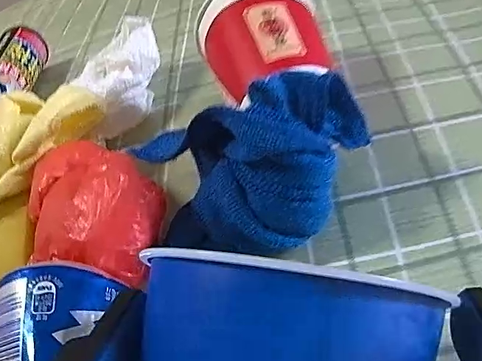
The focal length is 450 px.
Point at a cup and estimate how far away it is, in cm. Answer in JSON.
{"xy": [256, 29], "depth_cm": 20.8}
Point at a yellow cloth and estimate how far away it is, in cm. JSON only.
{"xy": [22, 128], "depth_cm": 22.9}
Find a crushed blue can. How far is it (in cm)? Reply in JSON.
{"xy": [46, 304], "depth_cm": 12.8}
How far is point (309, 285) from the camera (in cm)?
8.0
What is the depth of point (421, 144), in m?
0.218
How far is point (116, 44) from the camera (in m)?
0.282
